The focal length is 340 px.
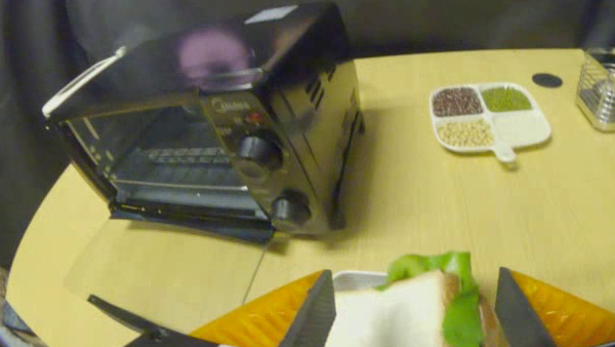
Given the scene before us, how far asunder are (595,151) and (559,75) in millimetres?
206

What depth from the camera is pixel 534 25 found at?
454mm

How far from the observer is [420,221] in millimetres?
295

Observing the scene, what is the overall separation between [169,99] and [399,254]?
0.235m

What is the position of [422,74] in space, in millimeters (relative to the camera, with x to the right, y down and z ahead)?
(176, -180, 485)

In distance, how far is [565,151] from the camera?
0.934 ft

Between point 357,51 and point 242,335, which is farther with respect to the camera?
point 357,51

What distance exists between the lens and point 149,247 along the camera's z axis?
375 millimetres

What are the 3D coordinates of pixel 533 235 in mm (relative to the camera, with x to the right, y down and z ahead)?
(190, 68, 240)

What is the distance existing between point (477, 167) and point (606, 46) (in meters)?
0.485

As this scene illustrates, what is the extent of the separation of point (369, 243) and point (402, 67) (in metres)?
0.368

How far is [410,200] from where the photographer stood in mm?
315

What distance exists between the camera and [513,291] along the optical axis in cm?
10.6

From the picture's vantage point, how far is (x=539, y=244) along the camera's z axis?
0.231m

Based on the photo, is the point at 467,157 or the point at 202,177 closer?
the point at 467,157

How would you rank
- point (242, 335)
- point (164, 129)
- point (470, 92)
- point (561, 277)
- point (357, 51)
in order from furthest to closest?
point (357, 51) > point (164, 129) > point (470, 92) > point (561, 277) > point (242, 335)

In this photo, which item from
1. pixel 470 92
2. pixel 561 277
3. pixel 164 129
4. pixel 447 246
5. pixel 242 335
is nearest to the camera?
pixel 242 335

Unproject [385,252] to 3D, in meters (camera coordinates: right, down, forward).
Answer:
(0.065, 0.080, 0.285)

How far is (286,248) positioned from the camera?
321 mm

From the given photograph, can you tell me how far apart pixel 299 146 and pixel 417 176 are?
14.6 cm

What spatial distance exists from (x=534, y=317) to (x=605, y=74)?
0.352m

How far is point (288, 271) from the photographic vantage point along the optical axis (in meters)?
0.301

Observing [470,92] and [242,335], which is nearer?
[242,335]
